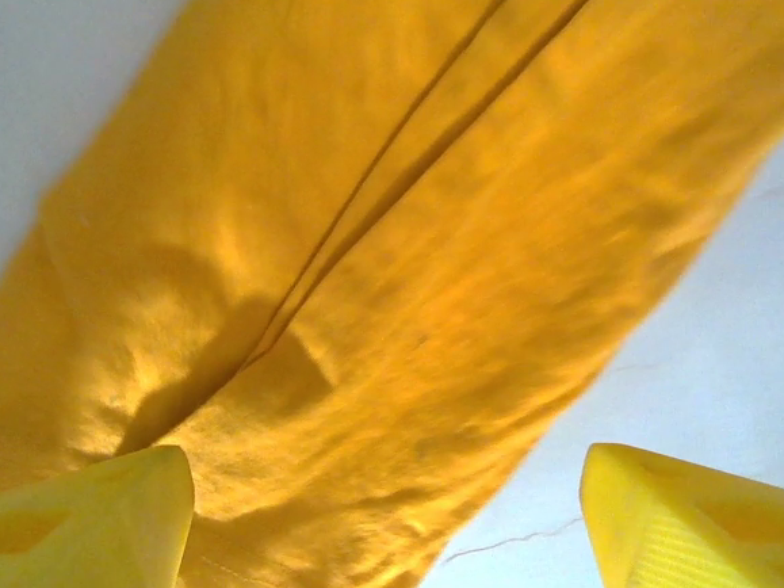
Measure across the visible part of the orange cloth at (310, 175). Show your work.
Real size ≈ 18.3 cm
Endpoints: (155, 56), (585, 385)
Size in pixels = sqrt((585 - 155)^2 + (385 - 56)^2) = 541 px
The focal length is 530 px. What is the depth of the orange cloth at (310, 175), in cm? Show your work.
Depth = focal length * real size / size in pixels = 530 * 18.3 / 541 = 17.9 cm
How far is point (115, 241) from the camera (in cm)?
15.2
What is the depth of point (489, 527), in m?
0.214
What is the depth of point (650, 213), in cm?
19.4
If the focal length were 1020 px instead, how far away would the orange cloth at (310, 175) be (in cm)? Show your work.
Depth = focal length * real size / size in pixels = 1020 * 18.3 / 541 = 34.5 cm
